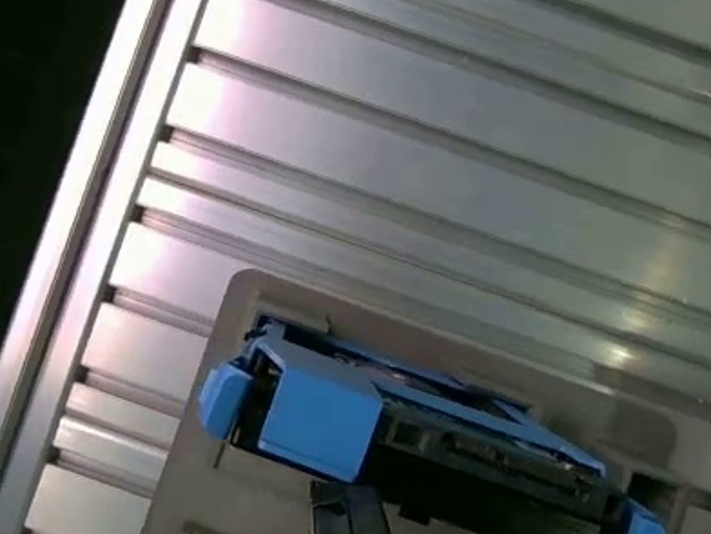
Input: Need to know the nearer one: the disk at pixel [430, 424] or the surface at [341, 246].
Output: The disk at pixel [430, 424].
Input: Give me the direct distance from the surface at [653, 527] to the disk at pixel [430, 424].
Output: 5.7 cm.
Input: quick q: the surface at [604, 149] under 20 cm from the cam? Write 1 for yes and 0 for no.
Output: 0
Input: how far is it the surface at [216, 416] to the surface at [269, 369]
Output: 2.4 cm.
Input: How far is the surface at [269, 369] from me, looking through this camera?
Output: 19.2 cm.
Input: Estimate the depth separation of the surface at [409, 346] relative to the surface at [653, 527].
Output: 15.4 cm.
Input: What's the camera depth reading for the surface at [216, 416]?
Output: 17.2 cm.
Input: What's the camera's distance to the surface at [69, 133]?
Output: 107.8 cm.
